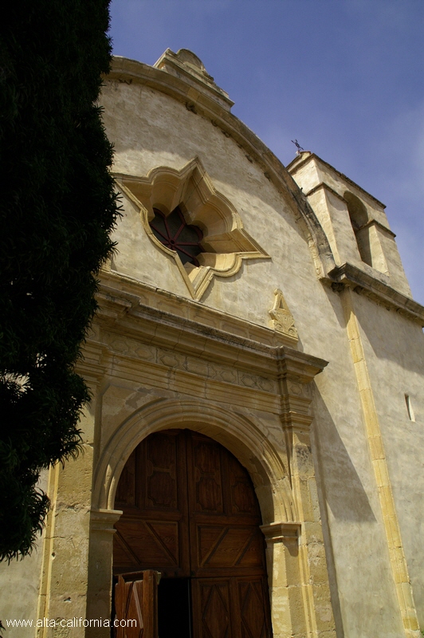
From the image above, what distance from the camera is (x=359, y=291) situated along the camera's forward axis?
8672 millimetres

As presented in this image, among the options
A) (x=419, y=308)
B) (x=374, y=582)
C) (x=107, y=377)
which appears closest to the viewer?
(x=107, y=377)

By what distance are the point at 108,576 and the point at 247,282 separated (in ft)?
13.2

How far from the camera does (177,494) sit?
564 cm

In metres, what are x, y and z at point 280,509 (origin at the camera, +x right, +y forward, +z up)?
(0.72, 5.94, -2.02)

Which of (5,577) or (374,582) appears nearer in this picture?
(5,577)

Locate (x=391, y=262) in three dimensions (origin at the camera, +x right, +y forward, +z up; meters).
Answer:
(3.24, 10.07, 1.01)

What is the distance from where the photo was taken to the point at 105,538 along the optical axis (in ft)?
15.0

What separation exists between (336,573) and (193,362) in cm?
274

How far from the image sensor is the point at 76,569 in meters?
4.21

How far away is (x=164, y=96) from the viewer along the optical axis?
8.27 metres

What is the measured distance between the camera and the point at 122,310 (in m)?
5.32

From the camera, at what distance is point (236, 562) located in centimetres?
574

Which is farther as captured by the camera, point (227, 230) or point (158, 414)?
point (227, 230)

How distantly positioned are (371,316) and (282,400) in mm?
2787

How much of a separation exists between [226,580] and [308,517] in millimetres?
1065

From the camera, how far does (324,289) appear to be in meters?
8.34

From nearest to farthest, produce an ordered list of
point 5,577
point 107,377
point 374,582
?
point 5,577 < point 107,377 < point 374,582

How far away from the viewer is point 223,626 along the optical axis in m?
5.37

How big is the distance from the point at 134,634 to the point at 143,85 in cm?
698

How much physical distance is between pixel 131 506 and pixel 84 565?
1033mm

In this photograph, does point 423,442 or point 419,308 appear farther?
point 419,308

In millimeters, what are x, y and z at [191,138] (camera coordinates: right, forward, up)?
(-298, 8180, 2643)
